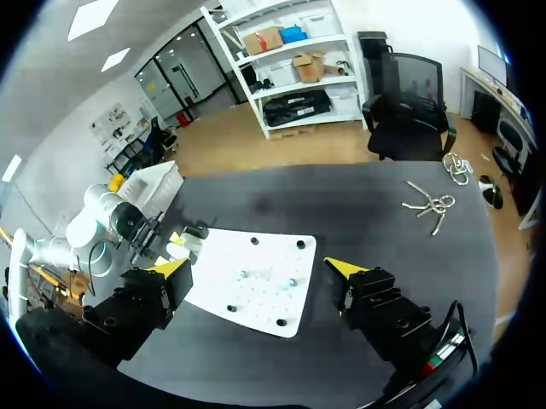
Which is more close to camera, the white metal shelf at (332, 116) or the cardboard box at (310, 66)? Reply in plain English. The cardboard box is closer.
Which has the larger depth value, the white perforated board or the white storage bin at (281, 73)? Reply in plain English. The farther one is the white storage bin.
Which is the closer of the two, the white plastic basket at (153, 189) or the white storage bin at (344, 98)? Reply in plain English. The white plastic basket, it seems.
